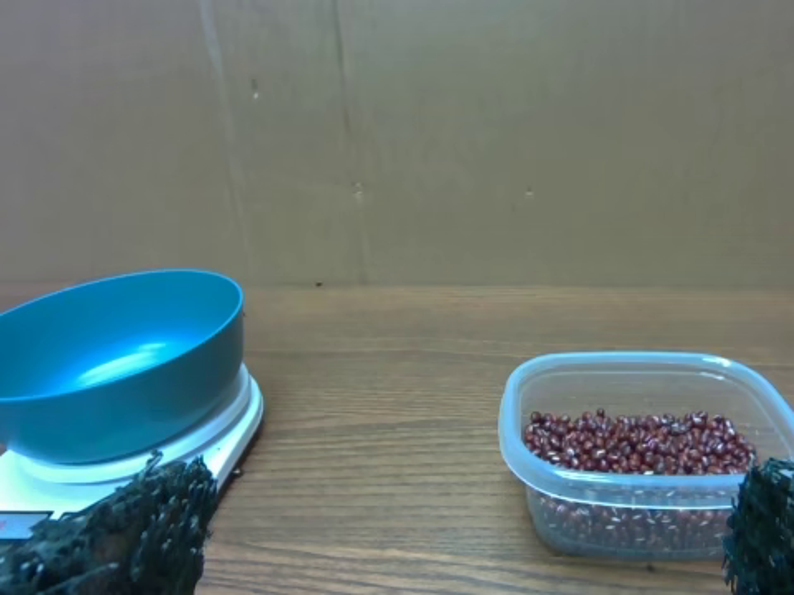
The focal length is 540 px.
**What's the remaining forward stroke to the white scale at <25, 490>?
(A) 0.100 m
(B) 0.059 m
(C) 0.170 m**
C

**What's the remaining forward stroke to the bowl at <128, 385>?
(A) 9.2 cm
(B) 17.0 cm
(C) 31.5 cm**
B

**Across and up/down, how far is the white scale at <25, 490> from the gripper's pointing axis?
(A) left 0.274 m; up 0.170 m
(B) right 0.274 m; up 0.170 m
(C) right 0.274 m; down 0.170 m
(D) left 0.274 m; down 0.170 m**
D

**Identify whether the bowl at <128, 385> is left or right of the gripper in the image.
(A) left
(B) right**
A

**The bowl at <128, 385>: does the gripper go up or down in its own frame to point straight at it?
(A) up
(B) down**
B

